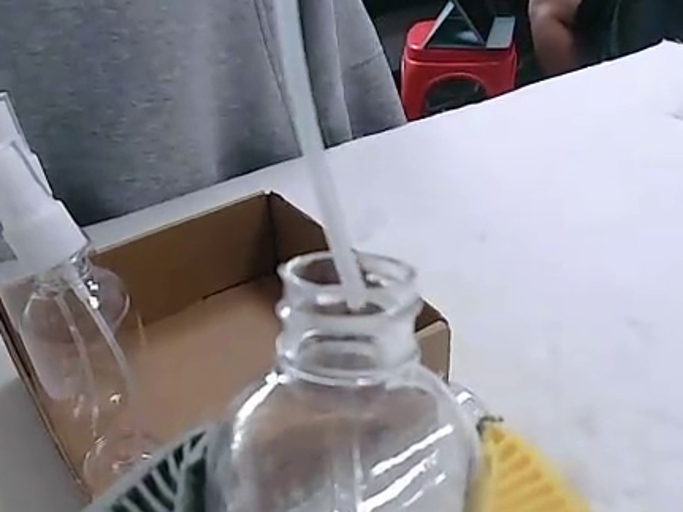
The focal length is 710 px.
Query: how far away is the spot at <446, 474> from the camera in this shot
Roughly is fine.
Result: 11 cm
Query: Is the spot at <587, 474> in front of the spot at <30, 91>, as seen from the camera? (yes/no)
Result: yes
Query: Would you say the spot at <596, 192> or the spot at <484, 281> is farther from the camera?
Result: the spot at <596, 192>
